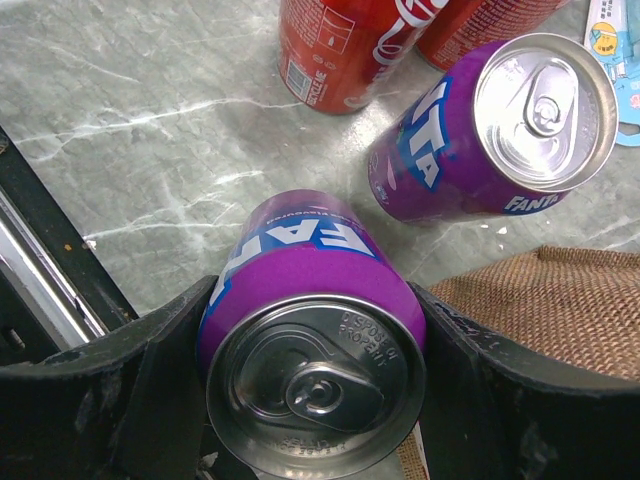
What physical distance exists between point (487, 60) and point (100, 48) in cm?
20.4

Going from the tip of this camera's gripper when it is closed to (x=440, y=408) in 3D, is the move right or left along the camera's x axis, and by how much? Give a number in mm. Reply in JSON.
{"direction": "right", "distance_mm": 33}

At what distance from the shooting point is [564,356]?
0.417 ft

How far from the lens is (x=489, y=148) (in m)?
0.13

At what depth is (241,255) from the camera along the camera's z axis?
0.404 feet

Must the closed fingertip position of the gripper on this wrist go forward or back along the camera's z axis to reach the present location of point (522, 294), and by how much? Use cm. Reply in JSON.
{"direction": "forward", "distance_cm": 2.6}

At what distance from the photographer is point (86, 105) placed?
8.47 inches

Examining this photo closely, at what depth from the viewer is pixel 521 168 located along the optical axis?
0.13 metres

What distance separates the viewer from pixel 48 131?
0.696 ft

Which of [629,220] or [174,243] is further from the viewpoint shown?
[629,220]

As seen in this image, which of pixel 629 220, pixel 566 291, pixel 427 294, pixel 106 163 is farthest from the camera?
pixel 629 220

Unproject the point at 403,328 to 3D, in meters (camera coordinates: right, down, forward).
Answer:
(0.021, 0.021, 0.098)

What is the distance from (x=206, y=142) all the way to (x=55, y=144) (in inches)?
3.19

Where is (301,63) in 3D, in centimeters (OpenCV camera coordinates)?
(-0.8, -8.4, 18.2)

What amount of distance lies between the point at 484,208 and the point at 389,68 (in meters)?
0.08

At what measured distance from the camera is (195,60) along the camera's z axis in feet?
0.73

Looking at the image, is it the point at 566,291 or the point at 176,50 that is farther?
the point at 176,50

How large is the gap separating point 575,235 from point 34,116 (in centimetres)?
33.6

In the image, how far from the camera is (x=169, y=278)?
0.724 feet

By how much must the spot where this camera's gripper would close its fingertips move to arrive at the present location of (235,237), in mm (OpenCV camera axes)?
(-49, -22, 77)

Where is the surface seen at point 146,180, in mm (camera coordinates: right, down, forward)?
(-97, -35, 219)

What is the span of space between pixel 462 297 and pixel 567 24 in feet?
0.67

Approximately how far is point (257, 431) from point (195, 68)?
0.657 feet

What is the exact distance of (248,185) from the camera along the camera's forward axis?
22.7 cm

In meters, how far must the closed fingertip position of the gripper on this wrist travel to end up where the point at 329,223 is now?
0.03

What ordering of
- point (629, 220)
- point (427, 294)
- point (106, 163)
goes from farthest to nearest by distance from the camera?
point (629, 220) → point (106, 163) → point (427, 294)
